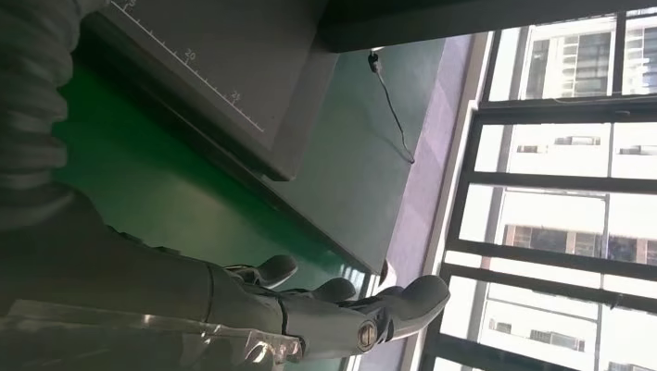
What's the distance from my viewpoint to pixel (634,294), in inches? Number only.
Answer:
104.6
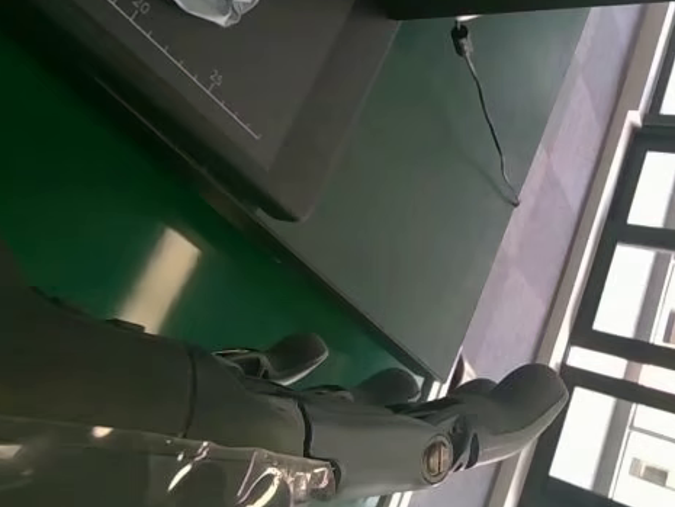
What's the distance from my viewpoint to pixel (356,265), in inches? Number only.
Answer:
19.6
